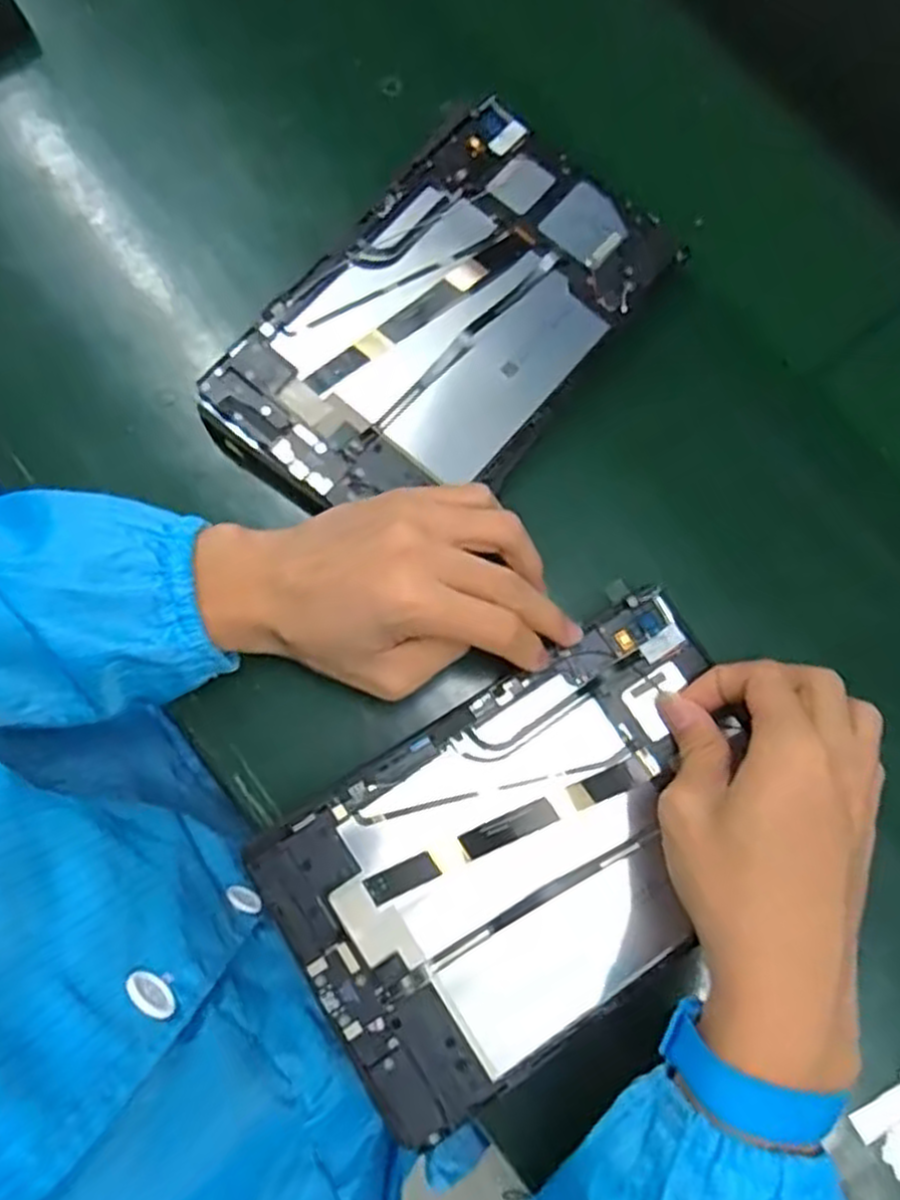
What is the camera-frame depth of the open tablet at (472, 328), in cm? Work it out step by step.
Opposite edges: (591, 177), (285, 498)
Physical size across the view ≈ 24.1 cm
Apparent size = √((591 − 285)² + (498 − 177)²) = 443 px
Focal length ≈ 790 px
Distance from the camera = focal length × physical size / apparent size = 790 × 24.1 / 443 = 43.0 cm
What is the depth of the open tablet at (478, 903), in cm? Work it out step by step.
Opposite edges: (294, 948), (711, 664)
Physical size across the view ≈ 24.2 cm
Apparent size = √((711 − 294)² + (948 − 664)²) = 505 px
Distance from the camera = focal length × physical size / apparent size = 790 × 24.2 / 505 = 37.9 cm
